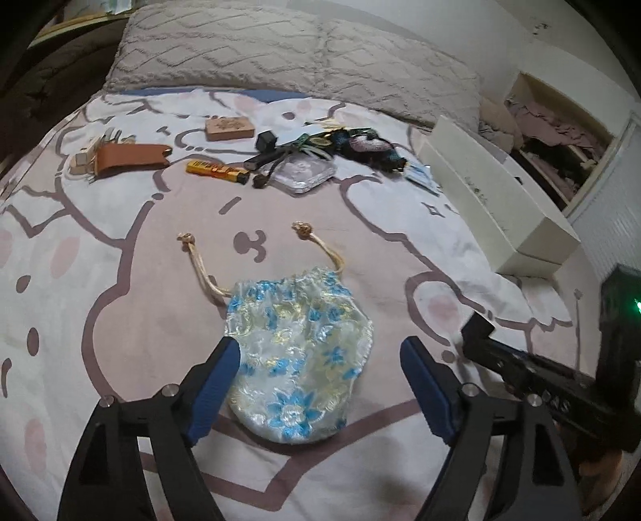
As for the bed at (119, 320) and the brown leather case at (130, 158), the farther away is the brown leather case.
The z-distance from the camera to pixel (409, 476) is 4.4 inches.
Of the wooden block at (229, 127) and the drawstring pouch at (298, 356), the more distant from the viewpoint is the wooden block.
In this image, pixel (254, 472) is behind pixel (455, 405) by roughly 1.5 inches.
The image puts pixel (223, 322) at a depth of 6.0 inches.
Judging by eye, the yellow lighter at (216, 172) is 9.6 inches from the camera.
